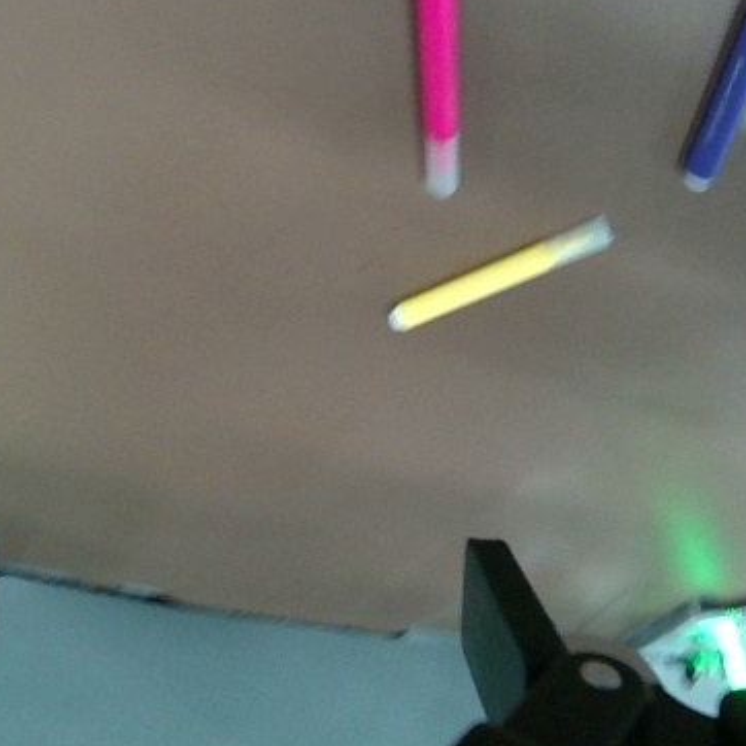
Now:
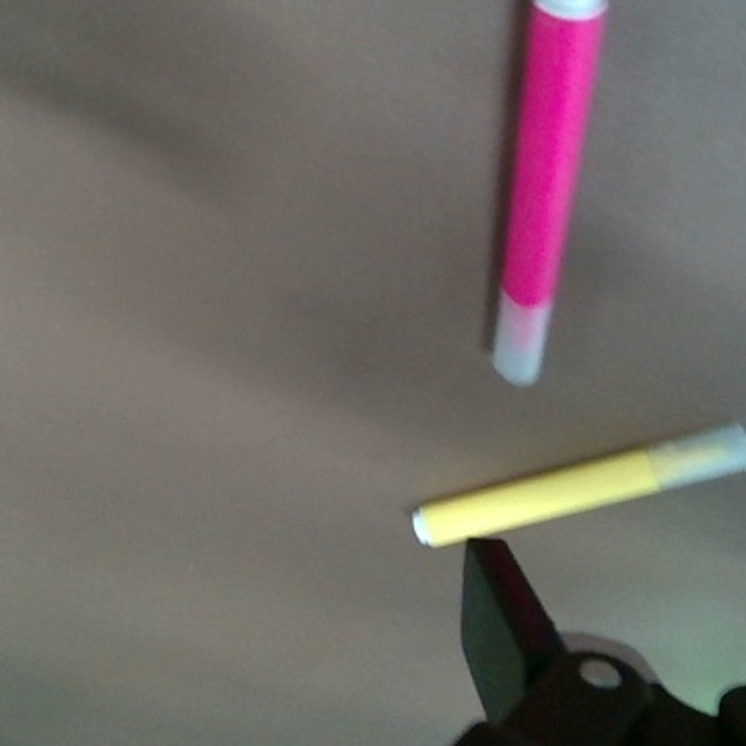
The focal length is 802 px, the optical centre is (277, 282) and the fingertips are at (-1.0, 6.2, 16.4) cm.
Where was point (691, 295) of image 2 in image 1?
[548, 125]
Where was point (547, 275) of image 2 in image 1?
[451, 119]
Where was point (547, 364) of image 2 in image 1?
[462, 179]
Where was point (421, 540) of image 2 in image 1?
[398, 329]
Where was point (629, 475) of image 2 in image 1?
[533, 261]
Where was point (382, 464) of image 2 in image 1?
[364, 273]
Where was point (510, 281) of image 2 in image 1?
[429, 127]
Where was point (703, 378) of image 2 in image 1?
[570, 184]
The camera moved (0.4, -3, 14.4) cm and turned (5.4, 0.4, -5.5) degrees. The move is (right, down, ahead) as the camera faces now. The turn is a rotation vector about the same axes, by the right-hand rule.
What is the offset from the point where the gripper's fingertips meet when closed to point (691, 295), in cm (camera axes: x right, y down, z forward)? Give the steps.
Same point in image 1: (548, 125)
Lens distortion: small
With the camera's turn undone = (548, 125) rotated by (-5.4, -0.4, 5.5) degrees = (548, 228)
Shift in x = 548 - 691 = -143 px
Pixels from centre = 548 - 277 = 271 px
Depth = (focal length * move right - pixels from centre * move ahead) / shift = (802 * 0.4 - 271 * 14.4) / (-143) = (320.8 - 3902.4) / (-143) = -3581.6 / (-143) = 25.0 cm
Right of the camera = (x - centre x) * depth / focal length = (691 - 277) * 25.0 / 802 = 12.9 cm
Down from the camera = (y - centre y) * depth / focal length = (295 - 282) * 25.0 / 802 = 0.4 cm
Offset = (right, down, depth) - fingertips = (12.9, 0.4, 25.0) - (-1.0, 6.2, 16.4) = (13.9, -5.8, 8.6) cm
Between the fingers? no
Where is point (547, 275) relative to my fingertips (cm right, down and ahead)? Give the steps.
Same point in image 1: (451, 119)
Lens distortion: small
With the camera's turn undone = (451, 119) rotated by (-5.4, -0.4, 5.5) degrees = (454, 213)
Shift in x = 454 - 547 = -93 px
Pixels from centre = 454 - 277 = 177 px
Depth = (focal length * move right - pixels from centre * move ahead) / shift = (802 * 0.4 - 177 * 14.4) / (-93) = (320.8 - 2548.8) / (-93) = -2228 / (-93) = 24.0 cm
Right of the camera = (x - centre x) * depth / focal length = (547 - 277) * 24.0 / 802 = 8.1 cm
Down from the camera = (y - centre y) * depth / focal length = (275 - 282) * 24.0 / 802 = -0.2 cm
Offset = (right, down, depth) - fingertips = (8.1, -0.2, 24.0) - (-1.0, 6.2, 16.4) = (9.1, -6.4, 7.6) cm
Between the fingers? no
